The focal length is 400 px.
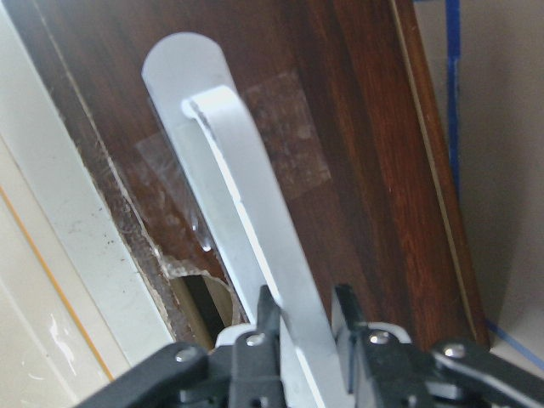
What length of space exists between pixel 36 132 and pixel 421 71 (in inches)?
8.48

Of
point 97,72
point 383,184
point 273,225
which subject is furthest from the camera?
point 383,184

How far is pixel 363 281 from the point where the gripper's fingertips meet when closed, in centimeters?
11.1

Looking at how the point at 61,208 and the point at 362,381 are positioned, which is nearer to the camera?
the point at 362,381

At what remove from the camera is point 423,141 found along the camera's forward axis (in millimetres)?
255

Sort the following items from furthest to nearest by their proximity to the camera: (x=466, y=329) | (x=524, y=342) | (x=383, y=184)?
(x=466, y=329) > (x=524, y=342) > (x=383, y=184)

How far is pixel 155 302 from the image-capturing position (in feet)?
0.720

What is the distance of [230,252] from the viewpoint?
0.154m

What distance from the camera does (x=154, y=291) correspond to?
215mm

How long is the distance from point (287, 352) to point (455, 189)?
17.4 centimetres

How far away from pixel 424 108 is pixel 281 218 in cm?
16.4

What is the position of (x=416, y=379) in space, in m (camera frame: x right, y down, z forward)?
(0.029, 0.038, 0.085)

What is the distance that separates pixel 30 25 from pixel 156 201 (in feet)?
0.320

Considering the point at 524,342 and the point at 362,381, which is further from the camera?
the point at 524,342

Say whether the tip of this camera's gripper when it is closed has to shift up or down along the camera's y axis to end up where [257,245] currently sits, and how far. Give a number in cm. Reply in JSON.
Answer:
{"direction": "up", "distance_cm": 2.5}

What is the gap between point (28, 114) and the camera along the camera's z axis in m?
0.187

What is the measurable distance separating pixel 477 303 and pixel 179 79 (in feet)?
0.874

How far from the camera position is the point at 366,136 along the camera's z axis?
242 millimetres

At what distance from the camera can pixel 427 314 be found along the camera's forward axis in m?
0.282

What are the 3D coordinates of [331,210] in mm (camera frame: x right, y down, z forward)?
(32, 5, 244)

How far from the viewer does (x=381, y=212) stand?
10.02 inches

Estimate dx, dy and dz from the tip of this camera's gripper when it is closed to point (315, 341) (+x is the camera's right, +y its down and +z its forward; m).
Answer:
(0.001, 0.009, -0.022)

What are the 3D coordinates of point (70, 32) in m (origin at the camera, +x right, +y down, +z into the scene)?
(-0.096, -0.079, 0.183)

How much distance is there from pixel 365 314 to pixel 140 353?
143 mm

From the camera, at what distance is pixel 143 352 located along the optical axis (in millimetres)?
226

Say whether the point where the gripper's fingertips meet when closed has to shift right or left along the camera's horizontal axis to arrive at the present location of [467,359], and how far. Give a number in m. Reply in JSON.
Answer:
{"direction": "right", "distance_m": 0.036}

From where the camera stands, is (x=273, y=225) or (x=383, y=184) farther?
(x=383, y=184)
